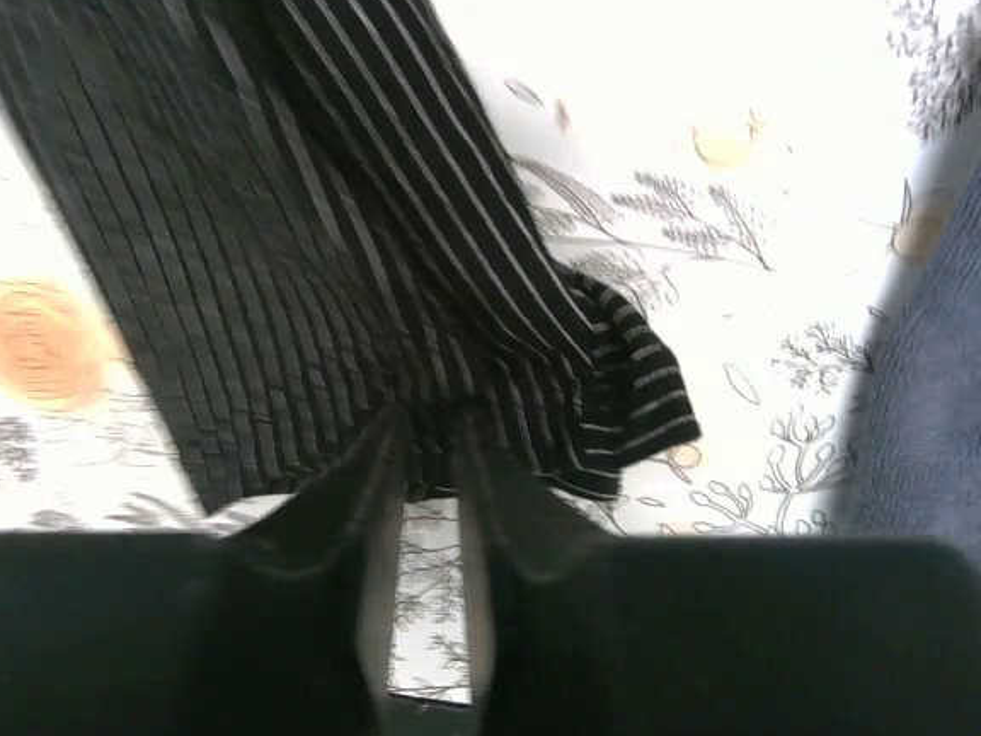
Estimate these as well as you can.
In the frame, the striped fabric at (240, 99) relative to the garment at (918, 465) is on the left.
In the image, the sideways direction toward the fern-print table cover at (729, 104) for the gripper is right.
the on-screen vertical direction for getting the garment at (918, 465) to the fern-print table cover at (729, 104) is up
